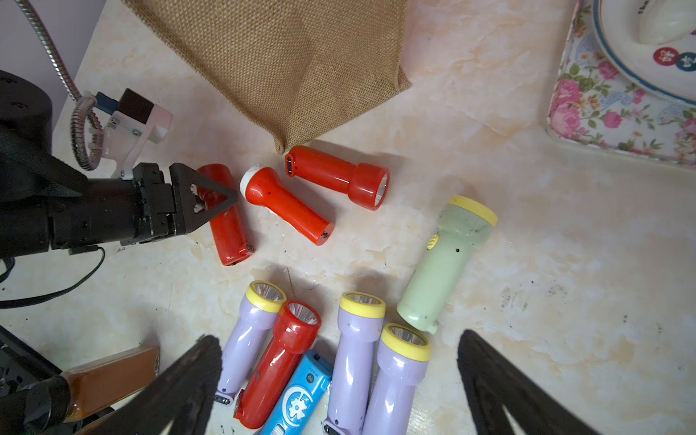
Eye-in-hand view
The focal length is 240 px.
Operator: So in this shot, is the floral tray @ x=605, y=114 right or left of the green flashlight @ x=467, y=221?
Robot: right
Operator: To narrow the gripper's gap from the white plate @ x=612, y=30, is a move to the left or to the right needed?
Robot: right
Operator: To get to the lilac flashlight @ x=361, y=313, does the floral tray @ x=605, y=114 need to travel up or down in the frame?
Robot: down
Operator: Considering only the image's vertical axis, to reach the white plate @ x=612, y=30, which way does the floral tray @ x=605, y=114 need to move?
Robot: up
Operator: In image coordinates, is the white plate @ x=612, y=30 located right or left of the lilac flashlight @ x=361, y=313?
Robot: right
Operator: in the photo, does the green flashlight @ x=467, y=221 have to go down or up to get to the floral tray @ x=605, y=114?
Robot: up
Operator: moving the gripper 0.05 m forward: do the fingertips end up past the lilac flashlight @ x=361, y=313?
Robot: no
